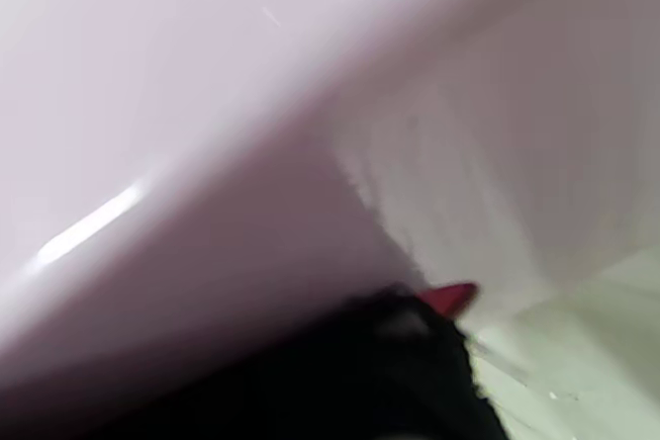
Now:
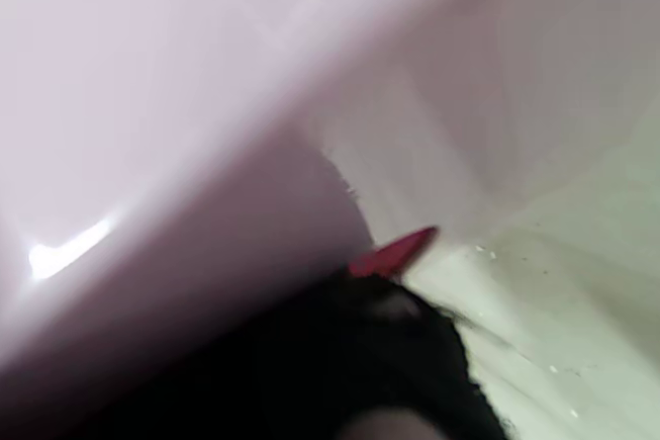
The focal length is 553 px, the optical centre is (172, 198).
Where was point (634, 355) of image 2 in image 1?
[627, 372]
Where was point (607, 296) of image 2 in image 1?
[598, 312]
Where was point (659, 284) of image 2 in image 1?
[646, 296]
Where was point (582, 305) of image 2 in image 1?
[575, 324]
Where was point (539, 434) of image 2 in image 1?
out of view
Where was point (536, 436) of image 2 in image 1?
out of view
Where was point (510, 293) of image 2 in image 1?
[506, 317]
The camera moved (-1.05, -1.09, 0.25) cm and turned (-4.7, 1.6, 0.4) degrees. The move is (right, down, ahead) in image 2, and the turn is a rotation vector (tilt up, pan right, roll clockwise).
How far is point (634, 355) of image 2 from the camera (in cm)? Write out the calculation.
Match in image 1: (627, 372)
Lens distortion: small
Without the rotation = (627, 372) rotated by (4.7, -1.6, -0.4) degrees = (593, 317)
Disparity in x = 593 - 634 = -41 px
Pixels from centre = 593 - 172 = 421 px
Depth = (focal length × move right - pixels from centre × move ahead) / disparity = (553 × (-1.05) - 421 × 0.25) / (-41) = (-580.65 - 105.25) / (-41) = -685.9 / (-41) = 16.7 cm
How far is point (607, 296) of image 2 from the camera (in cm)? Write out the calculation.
Match in image 1: (598, 312)
Lens distortion: small
Without the rotation = (598, 312) rotated by (4.7, -1.6, -0.4) degrees = (569, 261)
Disparity in x = 569 - 607 = -38 px
Pixels from centre = 569 - 172 = 397 px
Depth = (focal length × move right - pixels from centre × move ahead) / disparity = (553 × (-1.05) - 397 × 0.25) / (-38) = (-580.65 - 99.25) / (-38) = -679.9 / (-38) = 17.9 cm
